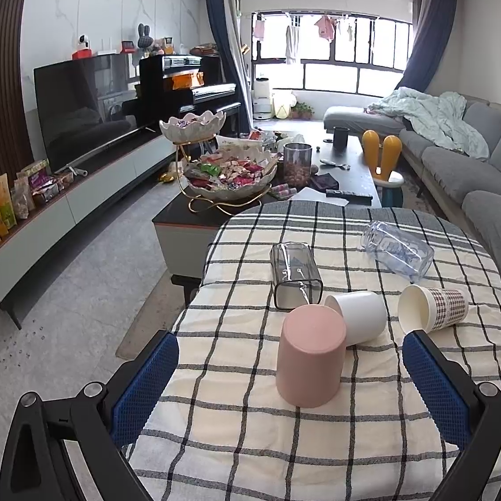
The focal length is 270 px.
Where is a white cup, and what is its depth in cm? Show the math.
Pixel: (360, 317)
Edge pixels: (351, 291), (362, 343)
Size in pixels = √((362 − 351)² + (343 − 291)²) = 53 px
True size ≈ 6.5 cm
Depth = focal length × true size ÷ size in pixels = 270 × 6.5 ÷ 53 = 33.1 cm
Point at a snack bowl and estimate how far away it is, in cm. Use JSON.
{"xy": [227, 174], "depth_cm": 76.2}
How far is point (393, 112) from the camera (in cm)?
224.8
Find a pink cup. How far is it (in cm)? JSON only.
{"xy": [311, 356], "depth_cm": 21.4}
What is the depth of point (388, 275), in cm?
44.5
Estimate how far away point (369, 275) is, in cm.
44.3
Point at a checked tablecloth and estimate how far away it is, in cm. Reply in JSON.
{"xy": [249, 442], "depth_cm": 22.9}
